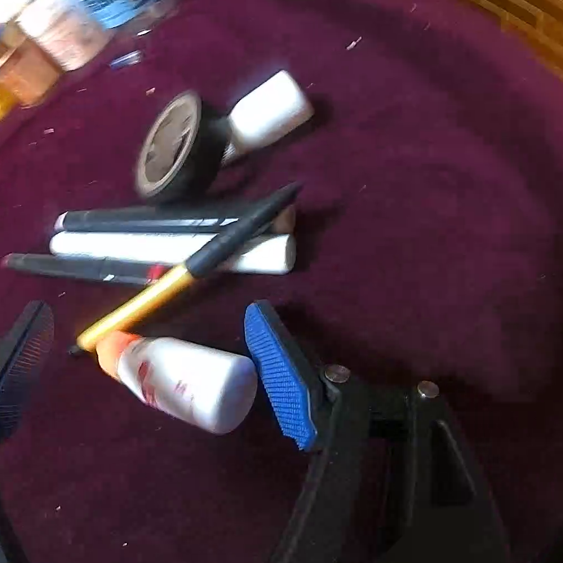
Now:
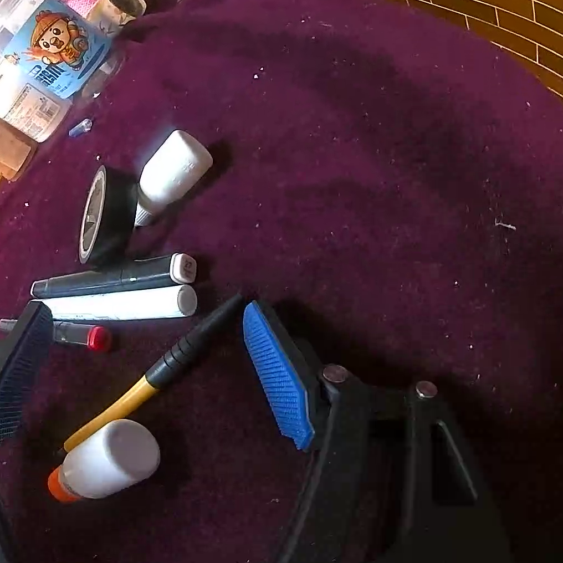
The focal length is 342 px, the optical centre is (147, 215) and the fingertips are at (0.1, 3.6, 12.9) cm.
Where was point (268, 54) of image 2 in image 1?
[368, 25]
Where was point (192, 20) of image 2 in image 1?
out of view
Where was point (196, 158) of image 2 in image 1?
[303, 104]
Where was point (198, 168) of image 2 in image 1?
[303, 114]
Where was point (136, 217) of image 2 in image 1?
[223, 153]
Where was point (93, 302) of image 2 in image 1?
[151, 243]
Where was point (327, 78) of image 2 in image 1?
[437, 64]
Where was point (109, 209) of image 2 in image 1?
[200, 137]
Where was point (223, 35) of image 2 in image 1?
out of view
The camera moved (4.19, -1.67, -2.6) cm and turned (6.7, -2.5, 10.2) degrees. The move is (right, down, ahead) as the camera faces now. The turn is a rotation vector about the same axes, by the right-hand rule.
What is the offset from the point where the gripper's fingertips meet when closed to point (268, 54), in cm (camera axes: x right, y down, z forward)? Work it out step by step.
In image 1: (368, 25)
Lens distortion: too large to triangulate
Depth by eye: about 17.1 cm
Right of the camera: about 6.9 cm
Down from the camera: about -9.2 cm
From the fingertips = (right, down, depth) - fingertips = (6.9, -9.2, 17.1) - (0.1, 3.6, 12.9) = (6.8, -12.8, 4.2) cm
Between the fingers? no
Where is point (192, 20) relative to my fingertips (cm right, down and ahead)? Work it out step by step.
In image 1: out of view, so can't triangulate
Depth by eye: about 23.6 cm
Right of the camera: about 3.5 cm
Down from the camera: about -15.3 cm
From the fingertips = (right, down, depth) - fingertips = (3.5, -15.3, 23.6) - (0.1, 3.6, 12.9) = (3.4, -18.9, 10.7) cm
Between the fingers? no
